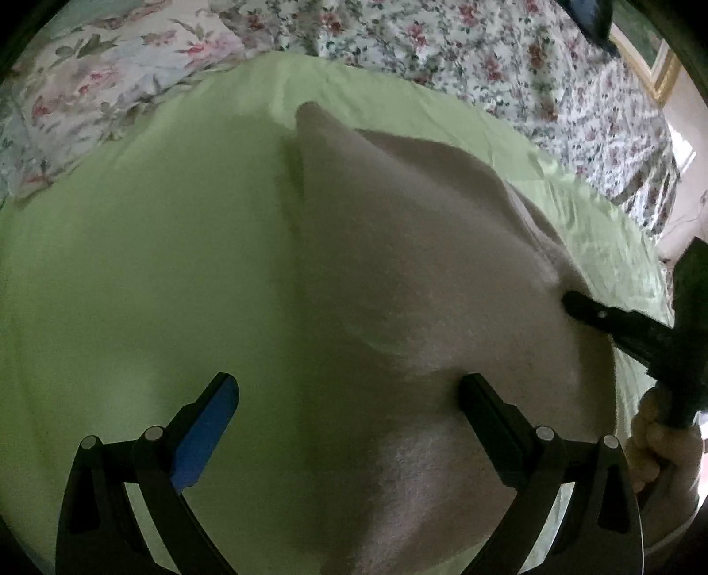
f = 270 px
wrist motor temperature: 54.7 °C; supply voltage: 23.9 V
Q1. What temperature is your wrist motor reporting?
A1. Wrist motor temperature is 54.7 °C.

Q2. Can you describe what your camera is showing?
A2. A fuzzy pinkish-beige cloth is spread on a light green sheet, with floral fabric behind it, dark gripper fingers in front, and a hand holding a black device at the right.

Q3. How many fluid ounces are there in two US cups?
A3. 16 fluid ounces

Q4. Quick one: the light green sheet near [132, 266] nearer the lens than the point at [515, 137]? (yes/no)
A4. yes

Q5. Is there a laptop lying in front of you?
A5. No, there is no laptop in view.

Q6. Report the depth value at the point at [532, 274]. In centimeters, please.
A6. 15.4 centimetres

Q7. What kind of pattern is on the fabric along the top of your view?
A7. It has a floral pattern.

